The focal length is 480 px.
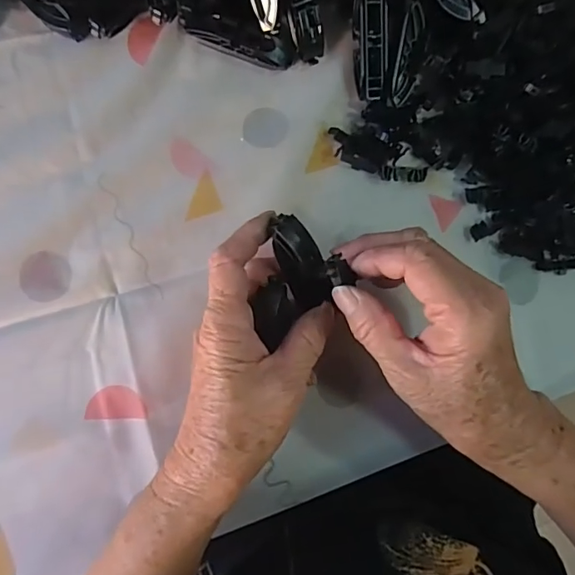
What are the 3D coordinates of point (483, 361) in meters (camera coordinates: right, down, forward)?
(0.092, 0.034, 0.237)

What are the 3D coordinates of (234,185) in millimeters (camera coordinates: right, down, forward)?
(-36, -69, 319)

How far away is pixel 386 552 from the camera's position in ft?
1.016

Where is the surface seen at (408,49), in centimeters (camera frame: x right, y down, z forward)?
(8.3, -16.3, 32.0)

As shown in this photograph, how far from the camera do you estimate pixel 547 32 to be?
32.8 centimetres

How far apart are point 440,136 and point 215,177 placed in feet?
0.533

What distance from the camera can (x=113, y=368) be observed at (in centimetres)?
30.7

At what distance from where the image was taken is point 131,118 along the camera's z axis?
0.313 m

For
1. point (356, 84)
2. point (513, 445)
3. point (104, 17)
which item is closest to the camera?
point (513, 445)

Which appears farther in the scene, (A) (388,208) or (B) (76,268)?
(A) (388,208)

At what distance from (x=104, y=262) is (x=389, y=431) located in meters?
0.217

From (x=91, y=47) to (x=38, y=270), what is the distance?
0.153 metres

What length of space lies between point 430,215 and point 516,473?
16.6cm

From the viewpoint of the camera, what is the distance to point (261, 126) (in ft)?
1.061

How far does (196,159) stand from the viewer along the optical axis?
1.039 ft

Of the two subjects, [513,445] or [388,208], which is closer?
[513,445]

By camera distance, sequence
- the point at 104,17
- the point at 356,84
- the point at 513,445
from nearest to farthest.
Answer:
the point at 513,445 < the point at 104,17 < the point at 356,84

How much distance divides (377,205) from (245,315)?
0.442ft

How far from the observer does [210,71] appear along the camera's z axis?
0.321 m

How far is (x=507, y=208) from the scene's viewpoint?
345mm

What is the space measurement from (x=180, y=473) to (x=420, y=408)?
0.126 m

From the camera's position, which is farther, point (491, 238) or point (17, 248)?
point (491, 238)

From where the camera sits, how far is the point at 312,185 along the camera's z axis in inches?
12.92
